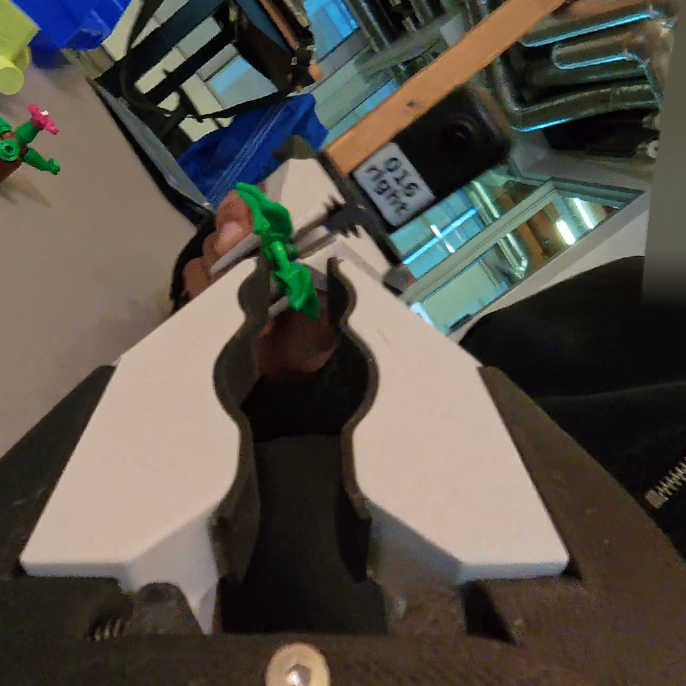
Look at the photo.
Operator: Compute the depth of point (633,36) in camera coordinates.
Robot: 2.51 m
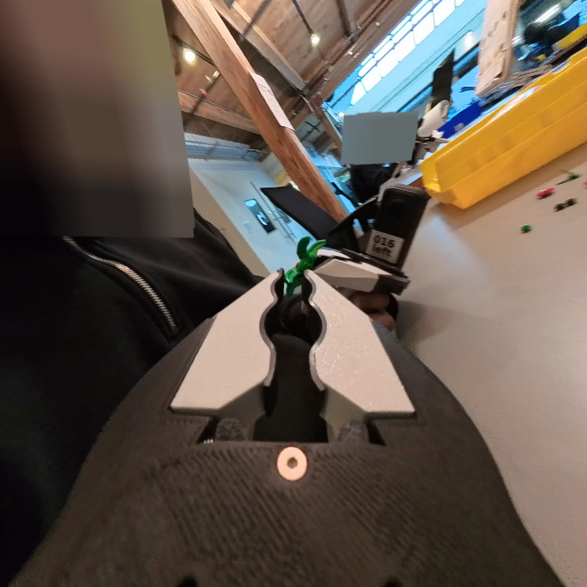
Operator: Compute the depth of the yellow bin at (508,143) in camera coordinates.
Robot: 0.37 m
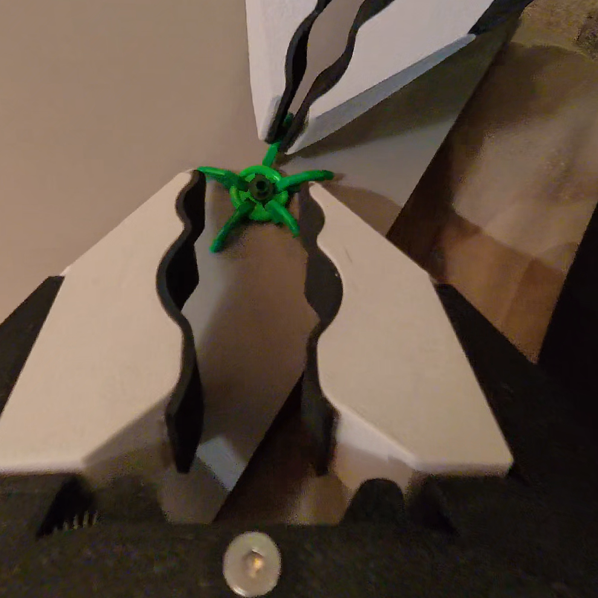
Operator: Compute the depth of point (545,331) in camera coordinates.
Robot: 0.16 m
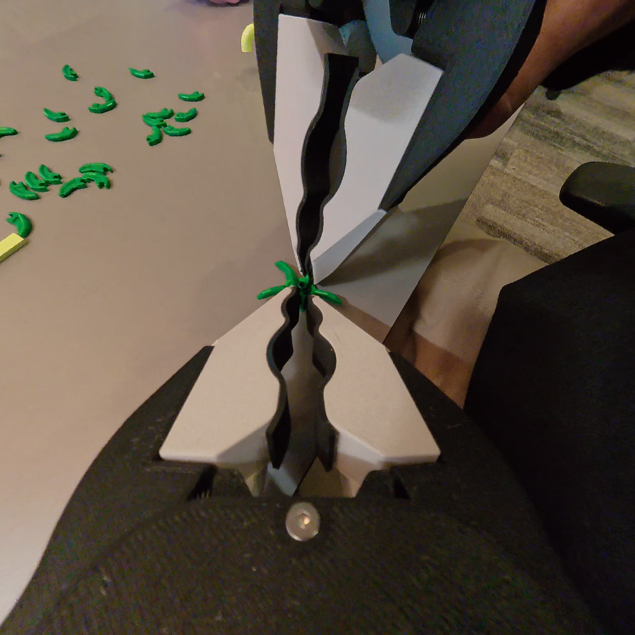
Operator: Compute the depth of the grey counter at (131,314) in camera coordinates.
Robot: 0.15 m
